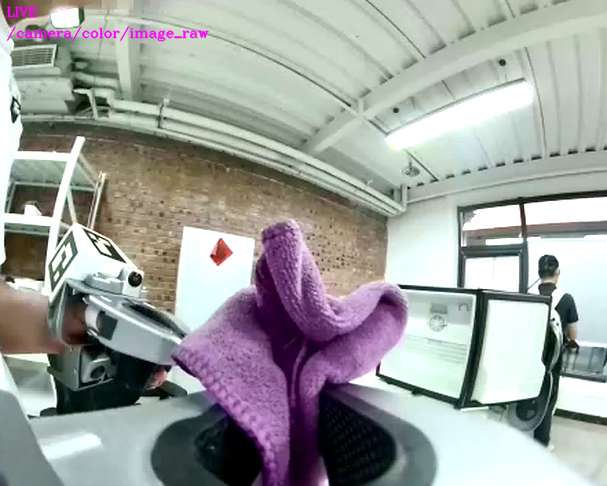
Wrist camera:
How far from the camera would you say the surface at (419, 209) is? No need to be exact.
Roughly 2.7 meters.
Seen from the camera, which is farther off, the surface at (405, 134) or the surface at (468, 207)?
The surface at (468, 207).
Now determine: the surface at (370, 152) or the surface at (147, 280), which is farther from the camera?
The surface at (370, 152).
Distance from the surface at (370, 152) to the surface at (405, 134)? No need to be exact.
Roughly 0.8 meters.
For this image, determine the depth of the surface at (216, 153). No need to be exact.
Roughly 1.8 meters.
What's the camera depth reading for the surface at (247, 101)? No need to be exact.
Roughly 1.6 meters.
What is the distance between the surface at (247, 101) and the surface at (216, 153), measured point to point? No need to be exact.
Roughly 0.5 meters.
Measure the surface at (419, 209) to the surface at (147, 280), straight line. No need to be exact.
Roughly 3.2 meters.
